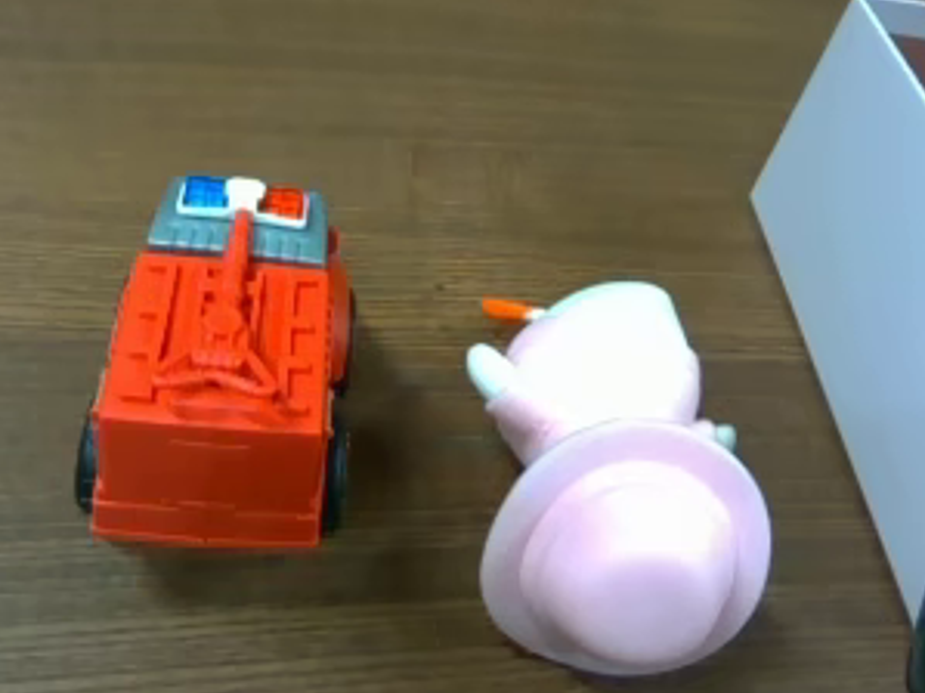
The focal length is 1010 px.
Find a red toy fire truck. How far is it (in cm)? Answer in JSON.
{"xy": [221, 363], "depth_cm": 19.7}
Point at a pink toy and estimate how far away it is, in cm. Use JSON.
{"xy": [620, 518], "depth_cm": 21.6}
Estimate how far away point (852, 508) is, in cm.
29.2
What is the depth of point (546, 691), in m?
0.237
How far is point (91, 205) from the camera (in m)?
0.327
